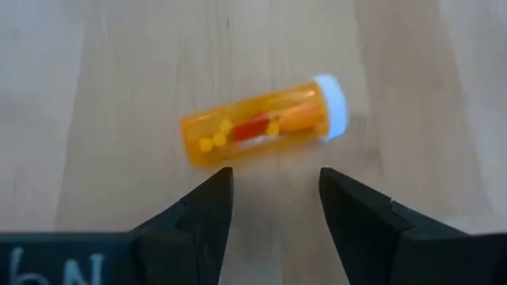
hand lined up w/ the orange bottle at pixel 261,123 to within 45 millimetres?
Yes.

